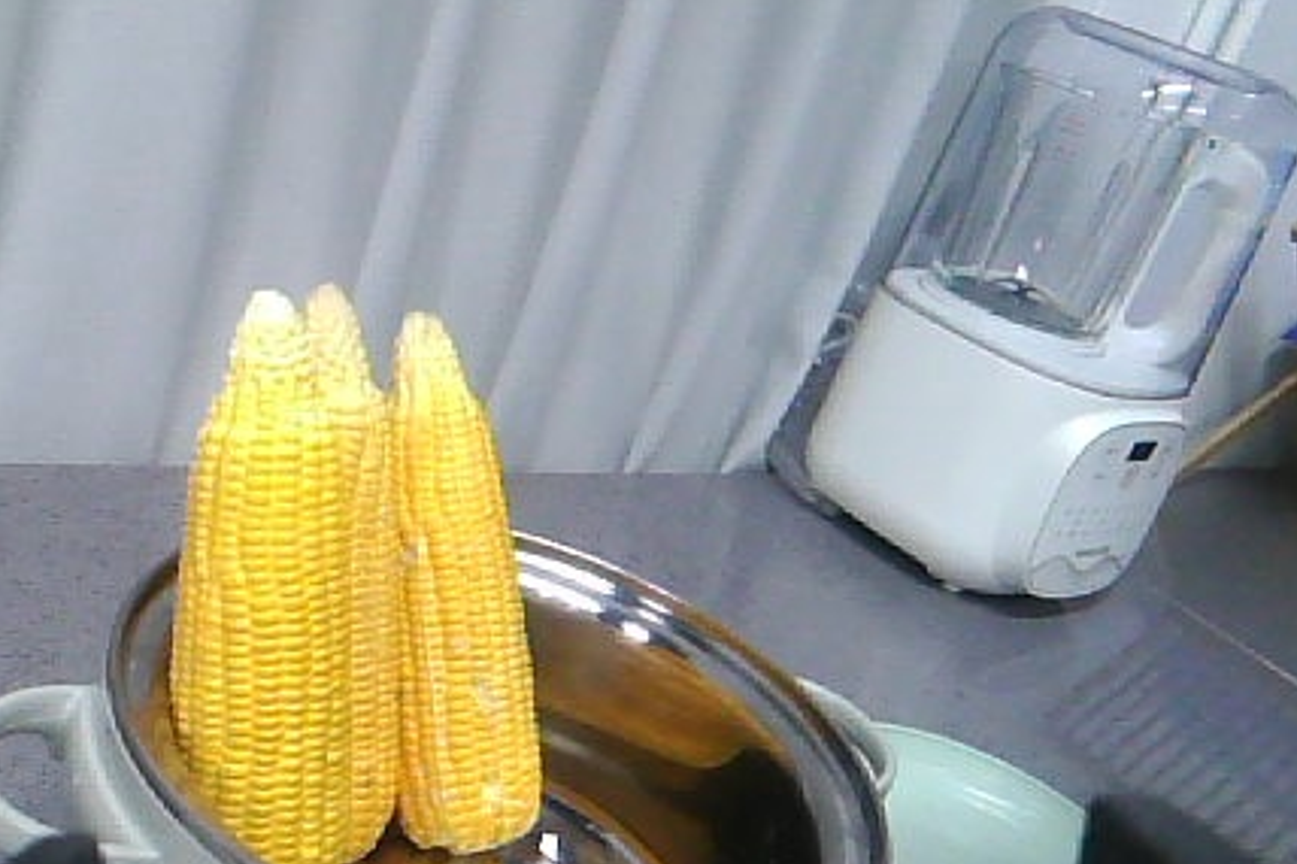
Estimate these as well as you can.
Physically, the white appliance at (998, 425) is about 36 centimeters in length.
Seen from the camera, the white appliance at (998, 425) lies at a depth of 96 centimeters.
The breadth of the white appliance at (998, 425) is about 21 centimeters.
